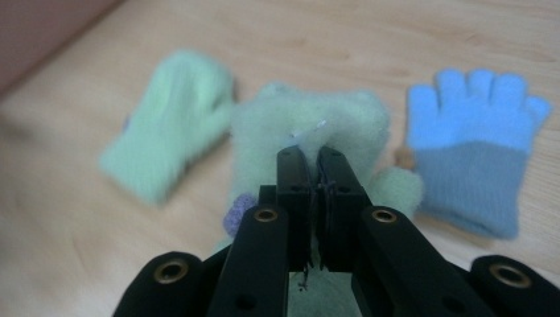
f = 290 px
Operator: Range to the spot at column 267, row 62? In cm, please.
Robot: 24.5 cm or so.
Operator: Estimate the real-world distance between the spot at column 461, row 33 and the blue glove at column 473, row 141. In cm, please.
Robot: It's about 12.1 cm.
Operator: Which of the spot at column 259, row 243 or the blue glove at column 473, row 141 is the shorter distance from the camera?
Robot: Should be the spot at column 259, row 243.
